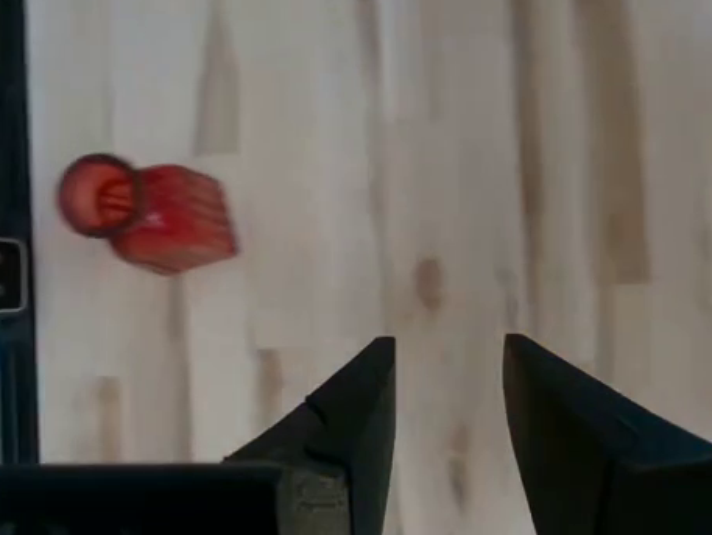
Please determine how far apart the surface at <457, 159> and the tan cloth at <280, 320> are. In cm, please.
Not in this picture.
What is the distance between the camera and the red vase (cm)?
25
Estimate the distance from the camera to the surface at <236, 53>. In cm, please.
34
